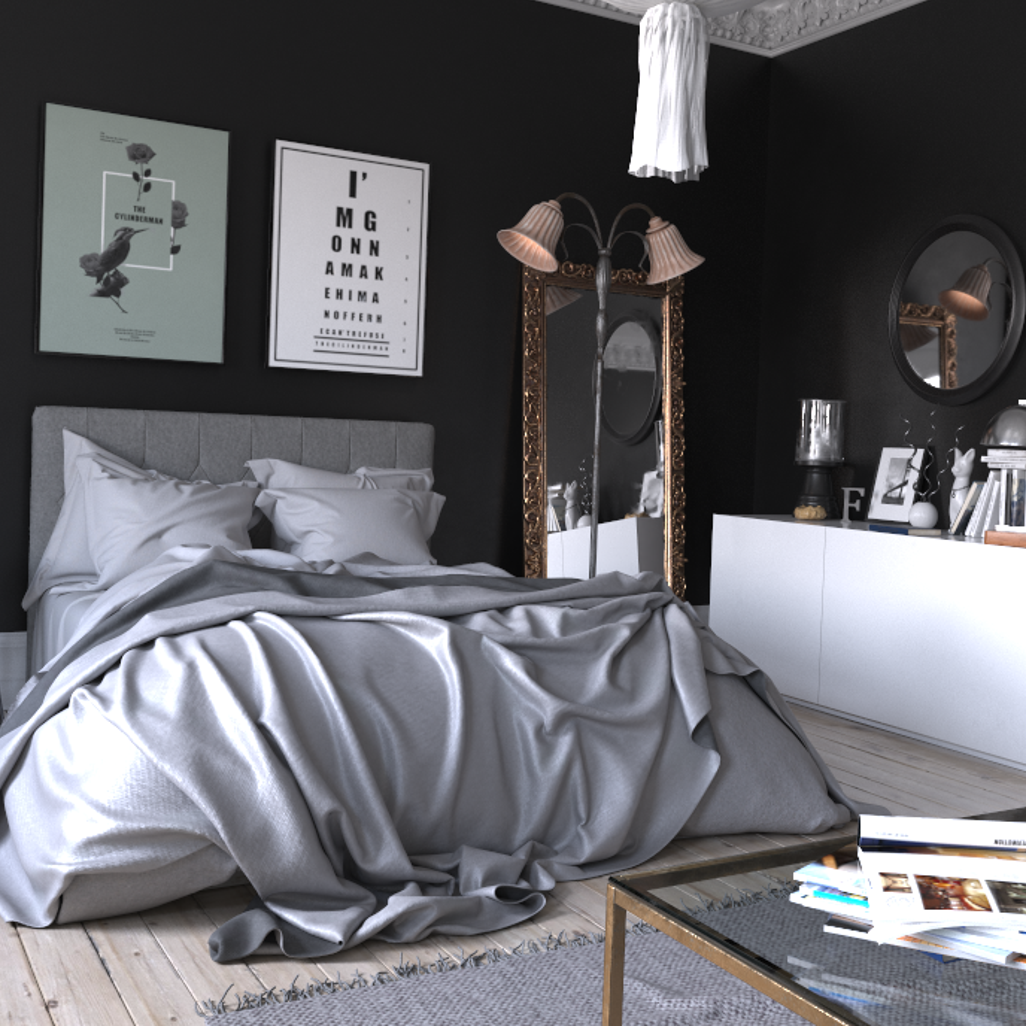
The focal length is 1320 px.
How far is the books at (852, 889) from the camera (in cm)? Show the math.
Edges: (795, 871), (994, 925)
Real span ~ 28.7 cm
Span in pixels = sqrt((994 - 795)**2 + (925 - 871)**2) = 206 px
Depth = focal length * real span / span in pixels = 1320 * 28.7 / 206 = 183.9 cm
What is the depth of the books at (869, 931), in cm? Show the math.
Edges: (790, 896), (1009, 965)
Real span ~ 31.8 cm
Span in pixels = sqrt((1009 - 790)**2 + (965 - 896)**2) = 230 px
Depth = focal length * real span / span in pixels = 1320 * 31.8 / 230 = 182.5 cm
